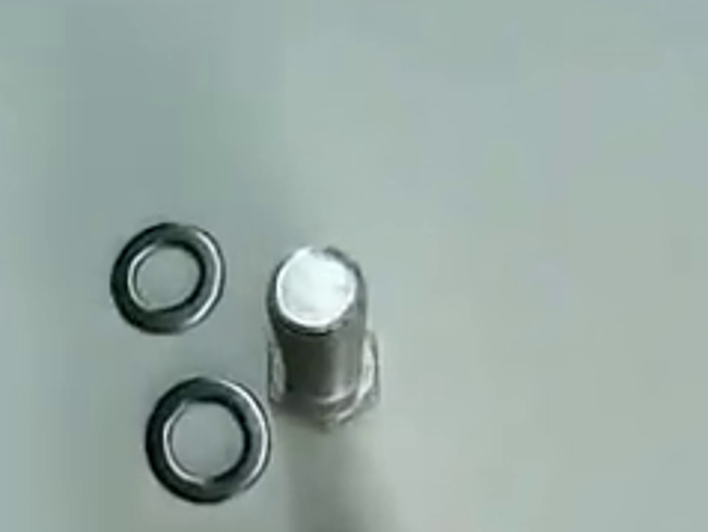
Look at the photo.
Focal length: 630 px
<question>If you stood behind the camera looking the way it points, which hand would be on the side of the small steel washer near (191, 485): right or left?</question>
<answer>left</answer>
<question>Suppose you trimmed away the right half of the picture. Would most of the small steel washer near (191, 485) remain?</question>
<answer>yes</answer>
